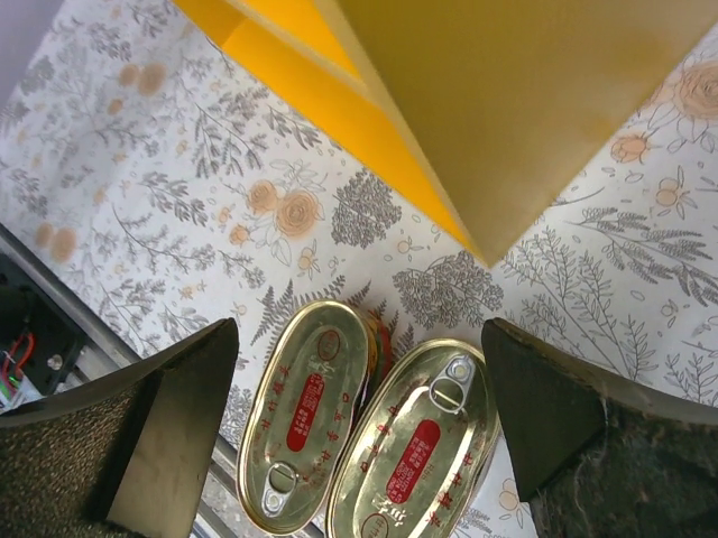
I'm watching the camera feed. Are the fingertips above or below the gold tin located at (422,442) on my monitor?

Above

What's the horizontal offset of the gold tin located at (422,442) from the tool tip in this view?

Right by 3 centimetres

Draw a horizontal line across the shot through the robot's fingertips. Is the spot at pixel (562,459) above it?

No

